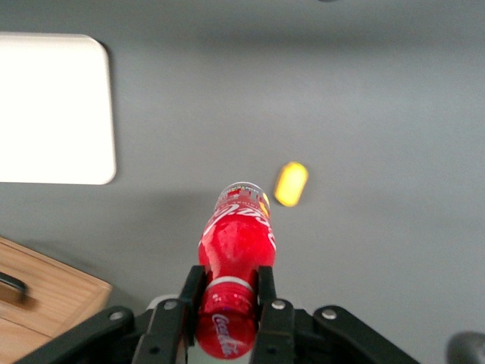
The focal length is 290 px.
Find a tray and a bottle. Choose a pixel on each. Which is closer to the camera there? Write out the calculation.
Tray: at (57, 106), depth: about 54.5 cm
Bottle: at (236, 246), depth: about 15.7 cm
Compare the depths: 15.7 < 54.5
Closer to the camera: bottle
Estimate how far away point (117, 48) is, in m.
0.527
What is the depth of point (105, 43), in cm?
52.5
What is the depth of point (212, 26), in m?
0.522
